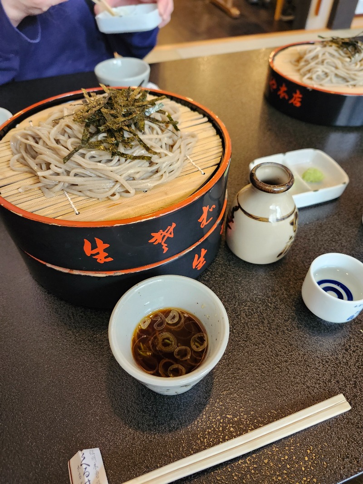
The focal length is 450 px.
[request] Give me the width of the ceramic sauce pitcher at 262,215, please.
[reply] 6.6 centimetres
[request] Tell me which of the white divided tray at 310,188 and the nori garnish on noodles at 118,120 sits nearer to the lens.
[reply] The nori garnish on noodles
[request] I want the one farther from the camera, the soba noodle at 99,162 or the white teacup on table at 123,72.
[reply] The white teacup on table
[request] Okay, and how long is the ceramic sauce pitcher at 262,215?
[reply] 9.8 centimetres
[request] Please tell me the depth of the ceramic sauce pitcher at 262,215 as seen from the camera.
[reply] 42.4 centimetres
